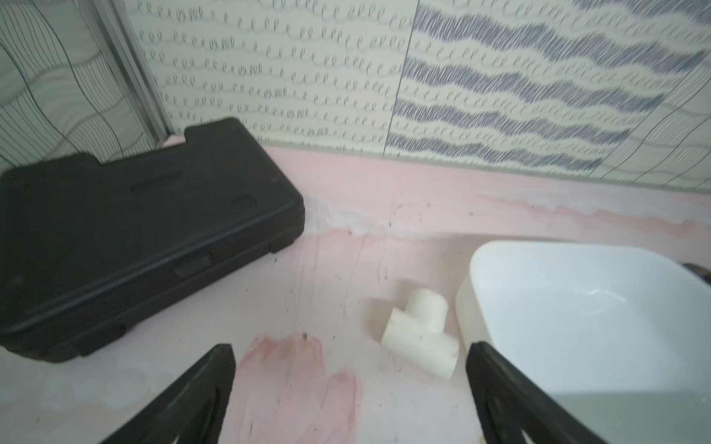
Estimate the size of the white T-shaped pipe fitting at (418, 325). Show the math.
Actual size ≈ 6.0 cm
Edges: (391, 314), (458, 343)
Size in pixels = √((458 - 391)² + (343 - 314)²) = 73 px
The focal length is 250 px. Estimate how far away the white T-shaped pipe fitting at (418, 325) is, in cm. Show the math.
Distance = focal length × actual size / size in pixels = 250 × 6.0 / 73 = 20.5 cm
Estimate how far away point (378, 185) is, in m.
0.404
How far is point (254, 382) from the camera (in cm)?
21.2
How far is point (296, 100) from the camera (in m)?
0.415
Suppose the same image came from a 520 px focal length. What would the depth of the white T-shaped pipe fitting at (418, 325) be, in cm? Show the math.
Distance = focal length × actual size / size in pixels = 520 × 6.0 / 73 = 42.7 cm
